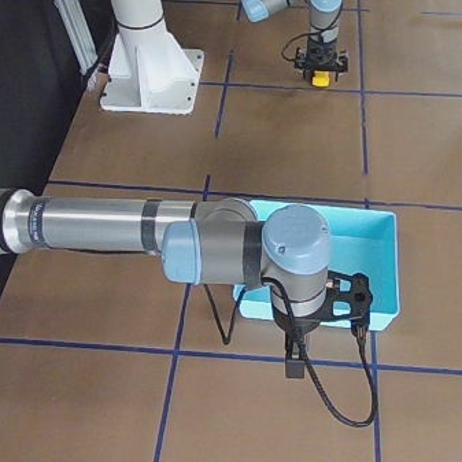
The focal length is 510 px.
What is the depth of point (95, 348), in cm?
102.8
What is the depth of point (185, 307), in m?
1.079
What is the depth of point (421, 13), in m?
1.694
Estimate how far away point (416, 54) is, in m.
1.568
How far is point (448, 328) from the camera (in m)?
1.054
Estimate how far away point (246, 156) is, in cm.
132.2
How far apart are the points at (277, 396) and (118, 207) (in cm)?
49.9
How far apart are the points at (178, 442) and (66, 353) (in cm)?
29.6
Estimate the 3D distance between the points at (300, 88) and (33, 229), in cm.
94.6
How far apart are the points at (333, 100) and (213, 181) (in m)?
0.441
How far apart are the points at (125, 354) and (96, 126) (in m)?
0.661
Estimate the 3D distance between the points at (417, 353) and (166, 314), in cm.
52.4
